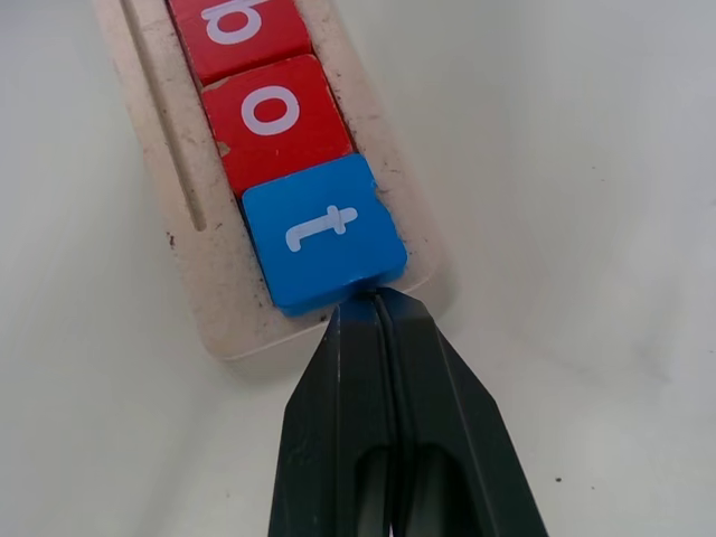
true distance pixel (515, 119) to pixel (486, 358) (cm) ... 6.7
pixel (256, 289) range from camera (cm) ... 10.2
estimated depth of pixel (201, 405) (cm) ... 10.6
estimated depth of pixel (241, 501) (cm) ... 10.2
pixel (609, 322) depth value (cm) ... 11.0
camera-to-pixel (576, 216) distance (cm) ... 11.7
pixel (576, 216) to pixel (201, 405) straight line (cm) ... 10.7
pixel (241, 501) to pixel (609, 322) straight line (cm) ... 10.0
